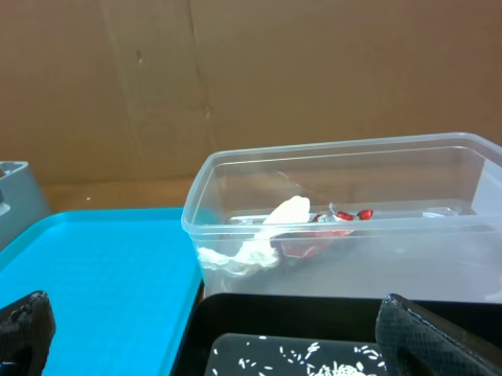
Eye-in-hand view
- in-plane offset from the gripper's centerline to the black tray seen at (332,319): 9.8 centimetres to the right, 14.6 centimetres down.
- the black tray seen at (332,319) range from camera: 28.2 centimetres.
